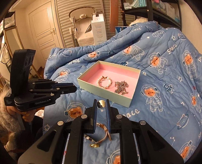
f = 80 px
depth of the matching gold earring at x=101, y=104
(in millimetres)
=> 120 millimetres
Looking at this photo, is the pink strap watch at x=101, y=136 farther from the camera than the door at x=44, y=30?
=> no
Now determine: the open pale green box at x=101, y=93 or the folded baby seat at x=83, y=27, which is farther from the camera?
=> the folded baby seat
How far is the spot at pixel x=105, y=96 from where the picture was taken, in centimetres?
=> 24.6 centimetres
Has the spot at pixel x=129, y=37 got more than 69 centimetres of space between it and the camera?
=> no
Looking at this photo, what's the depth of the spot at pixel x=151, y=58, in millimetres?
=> 293 millimetres
